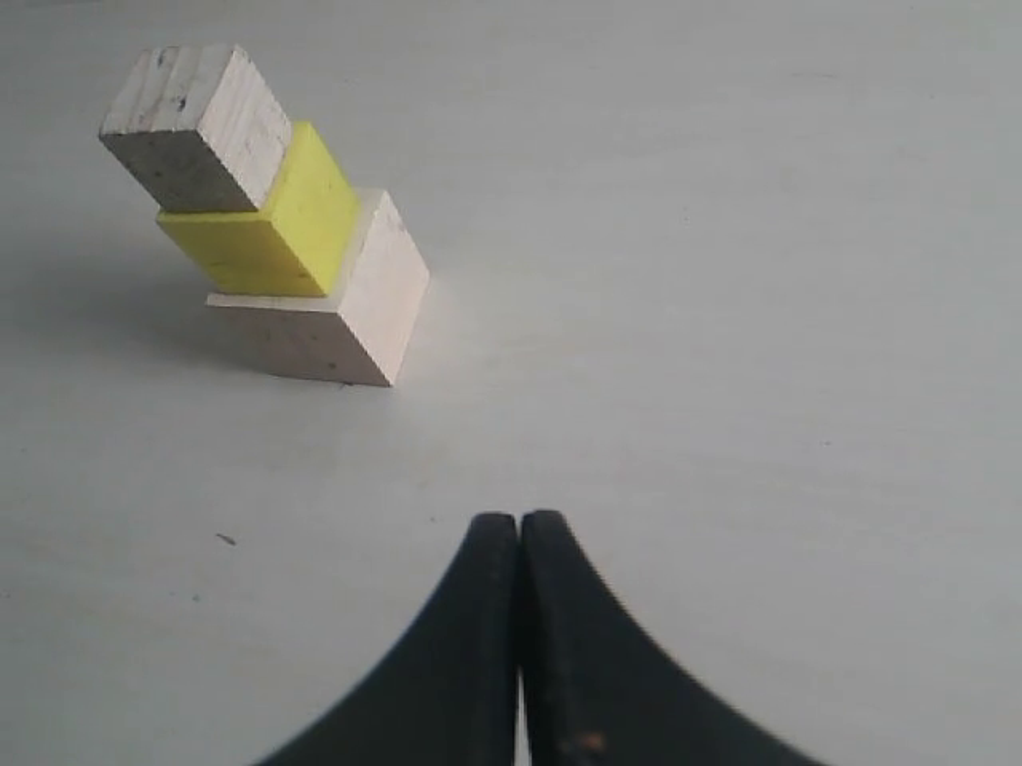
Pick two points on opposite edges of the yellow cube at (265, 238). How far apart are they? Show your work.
Real size ~ 8.2 cm
Edge pixels: (209, 275), (347, 185)
Apparent size = sqrt((347 - 209)**2 + (275 - 185)**2) = 165 px
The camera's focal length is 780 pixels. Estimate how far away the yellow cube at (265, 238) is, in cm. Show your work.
Distance from the camera = focal length * real size / apparent size = 780 * 8.2 / 165 = 38.8 cm
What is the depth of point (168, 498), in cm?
45.2
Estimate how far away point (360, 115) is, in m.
0.587
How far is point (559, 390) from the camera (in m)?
0.428
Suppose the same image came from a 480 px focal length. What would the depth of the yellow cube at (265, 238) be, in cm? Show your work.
Distance from the camera = focal length * real size / apparent size = 480 * 8.2 / 165 = 23.9 cm
